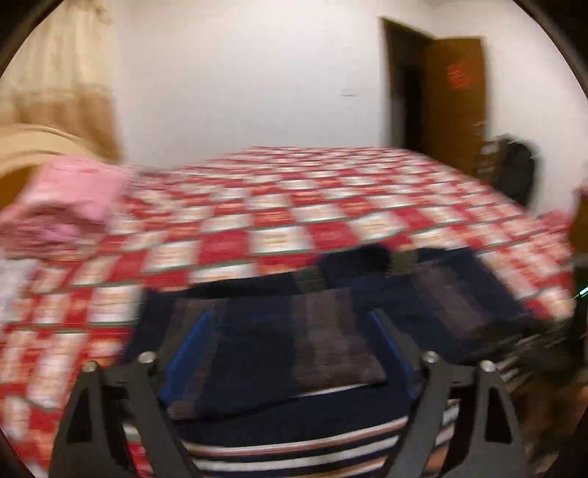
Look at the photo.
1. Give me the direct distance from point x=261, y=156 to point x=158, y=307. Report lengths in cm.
About 94.9 centimetres
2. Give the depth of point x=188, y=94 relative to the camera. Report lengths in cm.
About 135.9 centimetres
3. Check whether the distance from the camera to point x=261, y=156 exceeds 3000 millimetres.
No
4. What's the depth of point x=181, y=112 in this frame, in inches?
About 56.0 inches
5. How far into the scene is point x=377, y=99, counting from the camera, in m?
About 1.783 metres
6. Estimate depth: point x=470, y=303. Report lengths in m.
About 0.221 metres
